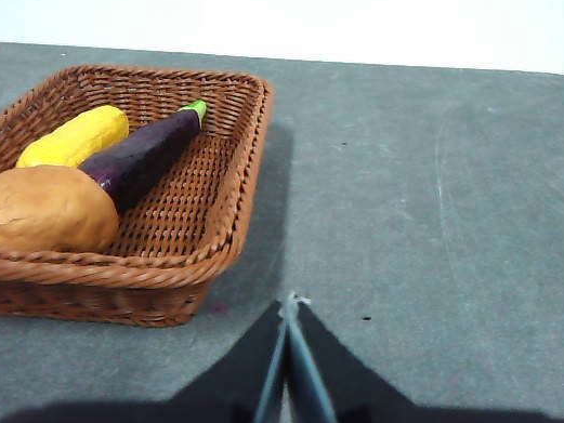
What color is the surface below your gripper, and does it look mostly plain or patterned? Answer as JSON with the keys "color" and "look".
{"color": "gray", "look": "mostly plain"}
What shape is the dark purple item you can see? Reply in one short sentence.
It is long and roughly cylindrical.
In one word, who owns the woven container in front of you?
Unknown
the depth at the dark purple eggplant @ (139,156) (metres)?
About 0.352 m.
